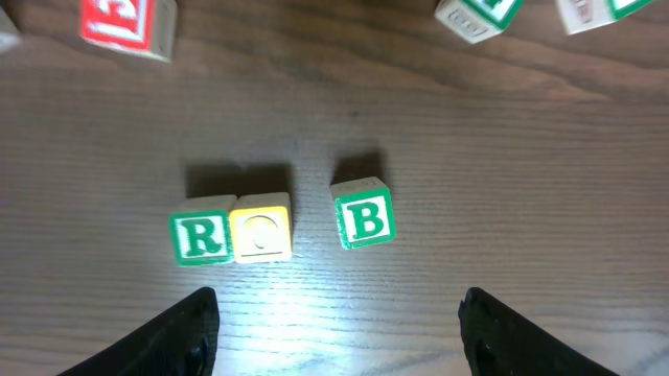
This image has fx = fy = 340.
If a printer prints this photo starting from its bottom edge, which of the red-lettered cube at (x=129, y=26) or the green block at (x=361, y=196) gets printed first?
the green block

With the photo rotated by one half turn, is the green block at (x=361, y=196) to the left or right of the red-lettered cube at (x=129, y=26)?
left

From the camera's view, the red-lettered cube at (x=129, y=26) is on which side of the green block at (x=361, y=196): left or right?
left

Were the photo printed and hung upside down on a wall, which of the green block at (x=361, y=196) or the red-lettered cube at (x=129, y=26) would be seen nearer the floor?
the red-lettered cube

